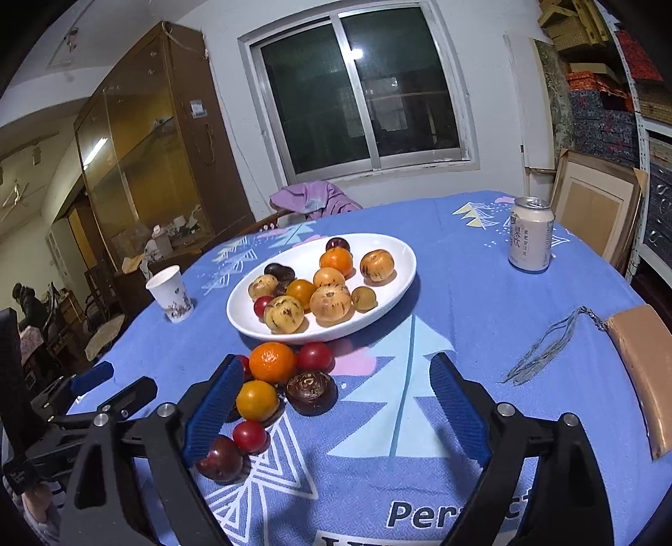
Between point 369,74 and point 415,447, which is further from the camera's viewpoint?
point 369,74

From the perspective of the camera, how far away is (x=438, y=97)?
1.10 m

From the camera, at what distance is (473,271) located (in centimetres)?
31.7

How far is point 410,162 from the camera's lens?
1336 millimetres

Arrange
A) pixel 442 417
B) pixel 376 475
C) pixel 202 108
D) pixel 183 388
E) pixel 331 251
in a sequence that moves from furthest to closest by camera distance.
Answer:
pixel 202 108
pixel 331 251
pixel 183 388
pixel 442 417
pixel 376 475

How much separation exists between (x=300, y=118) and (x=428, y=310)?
1.54 metres

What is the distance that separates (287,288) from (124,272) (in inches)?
65.65

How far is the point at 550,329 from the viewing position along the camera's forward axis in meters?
0.19

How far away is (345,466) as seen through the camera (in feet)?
0.50

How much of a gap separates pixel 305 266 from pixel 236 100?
141.7 cm

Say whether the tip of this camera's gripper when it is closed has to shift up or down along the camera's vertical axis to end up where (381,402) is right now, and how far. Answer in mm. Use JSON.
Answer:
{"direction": "down", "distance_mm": 59}

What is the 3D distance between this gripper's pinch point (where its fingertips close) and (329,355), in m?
0.11

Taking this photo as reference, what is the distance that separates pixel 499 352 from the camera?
19.9cm

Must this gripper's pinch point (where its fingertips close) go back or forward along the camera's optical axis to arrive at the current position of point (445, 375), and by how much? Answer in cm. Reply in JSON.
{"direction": "back", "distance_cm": 3.4}

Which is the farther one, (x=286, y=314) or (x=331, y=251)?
(x=331, y=251)

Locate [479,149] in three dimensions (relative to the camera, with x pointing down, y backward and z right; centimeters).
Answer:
(-74.1, -110.4, 76.6)

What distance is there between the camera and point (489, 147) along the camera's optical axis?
3.536 feet

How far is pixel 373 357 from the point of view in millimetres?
240

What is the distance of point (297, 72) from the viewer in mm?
1165

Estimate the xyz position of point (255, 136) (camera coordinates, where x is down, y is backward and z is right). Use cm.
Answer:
(-88.6, -128.9, -48.8)

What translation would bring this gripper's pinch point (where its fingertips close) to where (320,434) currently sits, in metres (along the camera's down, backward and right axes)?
(0.081, -0.053, -0.015)

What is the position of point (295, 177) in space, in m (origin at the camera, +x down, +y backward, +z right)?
(-0.702, -1.547, -0.269)

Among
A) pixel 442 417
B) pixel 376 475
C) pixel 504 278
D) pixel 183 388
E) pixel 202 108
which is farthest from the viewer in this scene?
pixel 202 108

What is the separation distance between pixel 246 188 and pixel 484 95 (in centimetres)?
151.3

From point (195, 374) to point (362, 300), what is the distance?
0.22 metres

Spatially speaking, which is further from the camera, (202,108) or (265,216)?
(265,216)

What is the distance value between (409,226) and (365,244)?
13.5 centimetres
